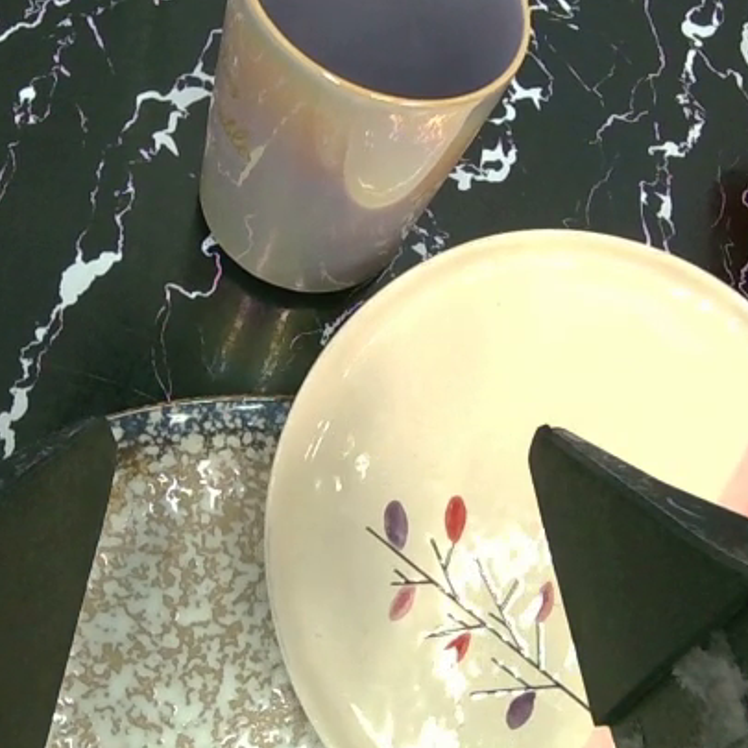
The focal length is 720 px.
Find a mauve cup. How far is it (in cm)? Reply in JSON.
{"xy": [375, 39], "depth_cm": 25.2}
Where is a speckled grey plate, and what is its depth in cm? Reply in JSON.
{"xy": [178, 699], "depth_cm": 21.5}
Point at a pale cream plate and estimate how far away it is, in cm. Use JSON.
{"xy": [420, 612], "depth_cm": 22.7}
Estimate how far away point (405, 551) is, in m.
0.231
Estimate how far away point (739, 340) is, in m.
0.262
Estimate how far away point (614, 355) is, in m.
0.262
